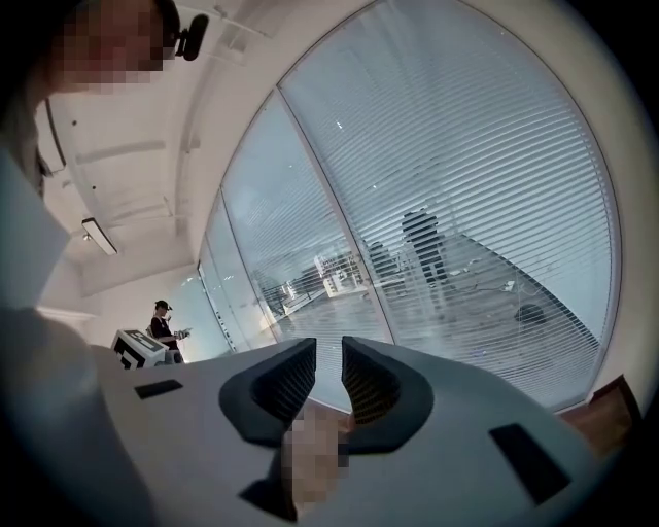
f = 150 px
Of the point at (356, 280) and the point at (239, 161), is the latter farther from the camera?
Yes
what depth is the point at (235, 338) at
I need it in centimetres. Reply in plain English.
I'd say 252.3 cm.
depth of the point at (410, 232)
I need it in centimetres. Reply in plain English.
That's 52.9 cm.
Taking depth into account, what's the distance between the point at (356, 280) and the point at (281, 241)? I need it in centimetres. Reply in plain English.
~53.5 cm
